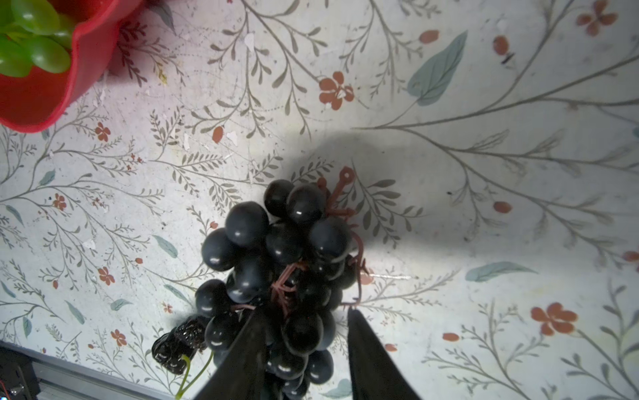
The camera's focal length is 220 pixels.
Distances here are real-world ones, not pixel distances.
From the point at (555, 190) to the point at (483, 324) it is 3.0 inches.
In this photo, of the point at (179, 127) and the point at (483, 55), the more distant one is the point at (179, 127).
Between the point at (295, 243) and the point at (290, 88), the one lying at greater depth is the point at (290, 88).
